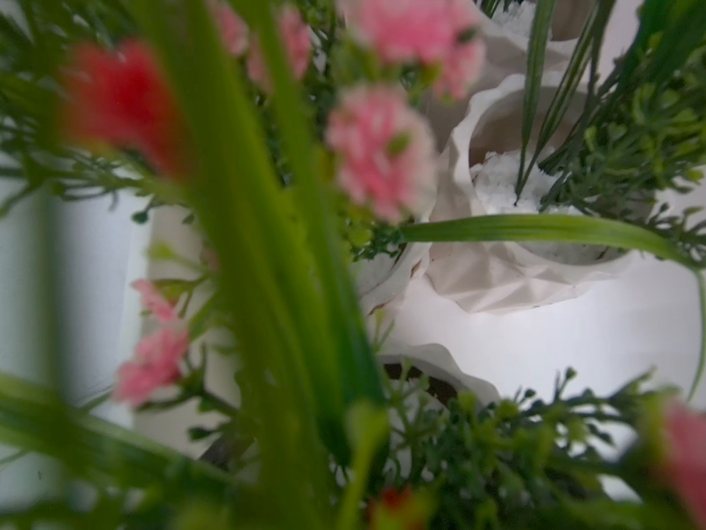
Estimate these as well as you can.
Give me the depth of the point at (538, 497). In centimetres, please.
~4.9cm
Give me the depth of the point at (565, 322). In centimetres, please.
~16.2cm
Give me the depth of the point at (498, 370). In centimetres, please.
~15.8cm
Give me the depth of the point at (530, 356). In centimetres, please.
~15.9cm
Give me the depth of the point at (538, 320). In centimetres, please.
~16.2cm
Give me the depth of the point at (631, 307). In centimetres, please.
~16.4cm
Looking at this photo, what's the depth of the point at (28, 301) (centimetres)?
~17.7cm
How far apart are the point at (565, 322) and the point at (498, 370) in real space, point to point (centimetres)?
~4.9cm
